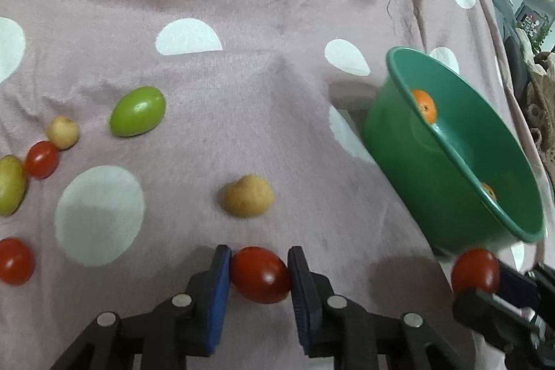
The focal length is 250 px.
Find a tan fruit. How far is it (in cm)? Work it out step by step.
Position in the image: (246, 196)
Edges: (237, 179), (255, 217)
Size in pixels = √((255 − 237)² + (217 − 179)²) = 42 px
Real size ≈ 2.4 cm
Distance = focal length × real size ÷ size in pixels = 250 × 2.4 ÷ 42 = 14.3 cm
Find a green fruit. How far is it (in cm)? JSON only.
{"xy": [137, 111], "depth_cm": 15.6}
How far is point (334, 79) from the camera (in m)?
0.26
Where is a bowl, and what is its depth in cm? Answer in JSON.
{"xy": [398, 135], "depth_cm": 13.6}
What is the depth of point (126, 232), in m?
0.14
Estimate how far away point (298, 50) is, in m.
0.27
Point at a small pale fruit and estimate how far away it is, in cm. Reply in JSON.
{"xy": [63, 132], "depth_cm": 14.3}
